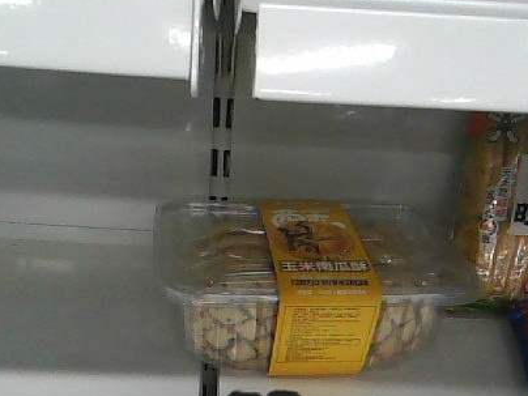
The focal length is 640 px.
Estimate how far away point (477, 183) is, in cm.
58.1
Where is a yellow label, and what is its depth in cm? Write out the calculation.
Pixel: (328, 284)
Opposite edges: (279, 289), (380, 283)
Size in the image = √((380 − 279)² + (289 − 283)²) = 101 px
Real size ≈ 7.2 cm
Depth = focal length × real size / size in the image = 640 × 7.2 / 101 = 45.6 cm
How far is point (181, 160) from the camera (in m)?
0.62
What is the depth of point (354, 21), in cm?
20.2
